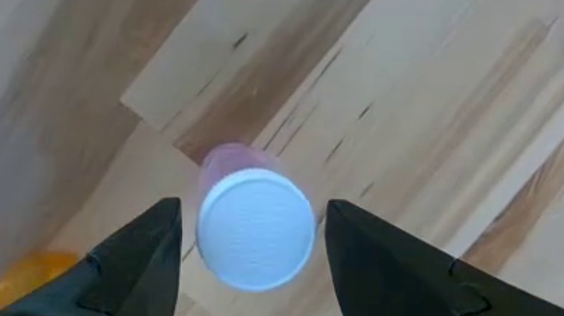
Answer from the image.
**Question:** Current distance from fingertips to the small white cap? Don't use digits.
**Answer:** one centimetre

